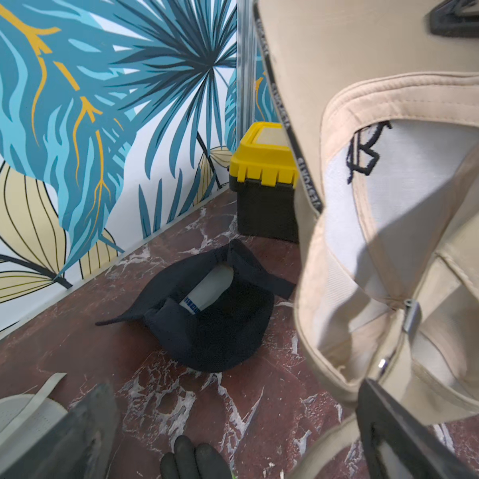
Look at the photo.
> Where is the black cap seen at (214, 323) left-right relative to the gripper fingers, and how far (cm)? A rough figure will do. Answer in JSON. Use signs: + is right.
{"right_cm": -3}
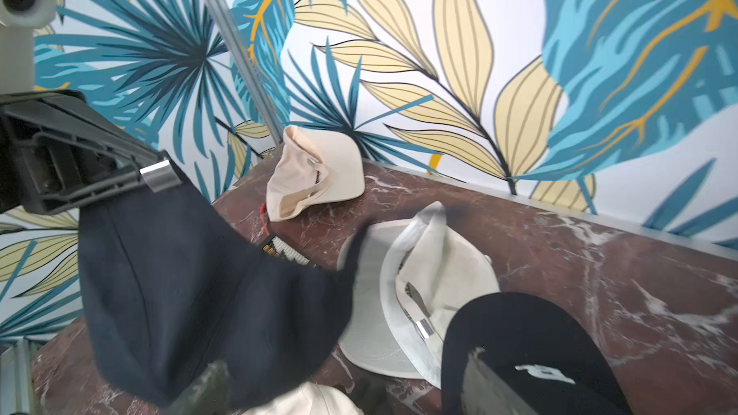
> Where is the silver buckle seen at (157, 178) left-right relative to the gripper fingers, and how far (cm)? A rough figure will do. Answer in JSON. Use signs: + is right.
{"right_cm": -13}
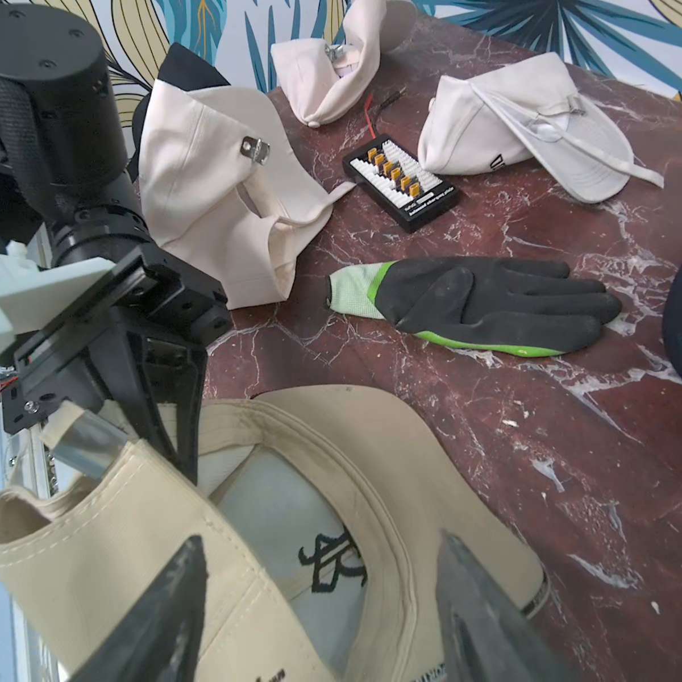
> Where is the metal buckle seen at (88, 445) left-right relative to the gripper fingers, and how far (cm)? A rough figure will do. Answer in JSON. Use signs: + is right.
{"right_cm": -9}
